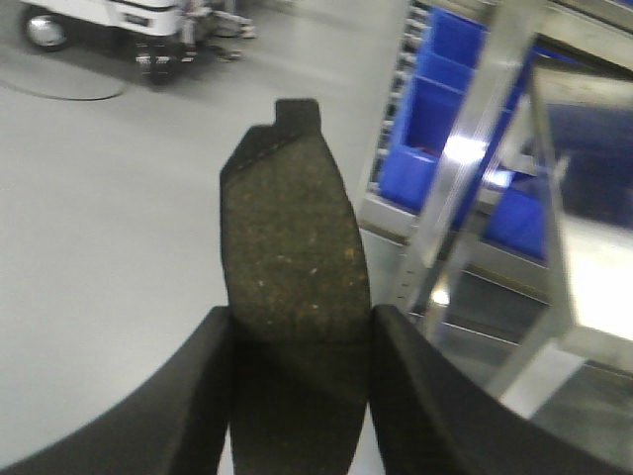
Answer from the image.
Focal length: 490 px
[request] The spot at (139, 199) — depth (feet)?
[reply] 5.0 ft.
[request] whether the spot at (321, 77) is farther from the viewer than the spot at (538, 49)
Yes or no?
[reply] Yes.
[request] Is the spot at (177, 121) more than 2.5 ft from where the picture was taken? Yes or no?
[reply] Yes.
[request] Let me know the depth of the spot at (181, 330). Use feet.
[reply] 4.0 ft.
